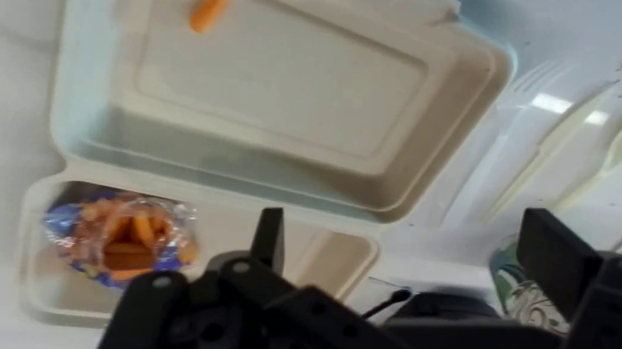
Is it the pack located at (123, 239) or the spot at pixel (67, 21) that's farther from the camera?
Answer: The pack located at (123, 239)
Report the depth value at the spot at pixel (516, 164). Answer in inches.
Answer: 13.6 inches
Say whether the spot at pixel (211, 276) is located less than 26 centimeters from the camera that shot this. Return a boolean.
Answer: True
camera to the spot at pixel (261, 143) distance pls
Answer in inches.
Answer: 11.3 inches
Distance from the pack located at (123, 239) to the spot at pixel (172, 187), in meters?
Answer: 0.083 meters
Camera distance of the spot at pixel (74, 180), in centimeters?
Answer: 24.6 centimeters
